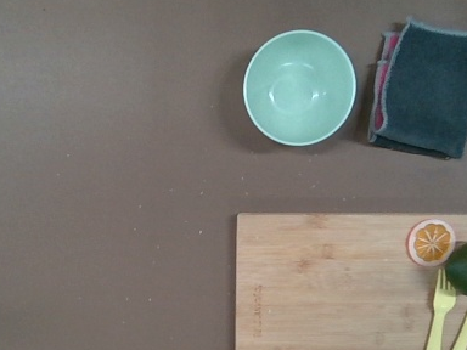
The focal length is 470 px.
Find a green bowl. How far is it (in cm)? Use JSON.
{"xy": [299, 80], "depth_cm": 53.8}
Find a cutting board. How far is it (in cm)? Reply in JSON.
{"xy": [335, 300], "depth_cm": 58.2}
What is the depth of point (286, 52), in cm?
51.8
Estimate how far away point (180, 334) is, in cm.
60.9
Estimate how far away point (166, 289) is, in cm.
59.9
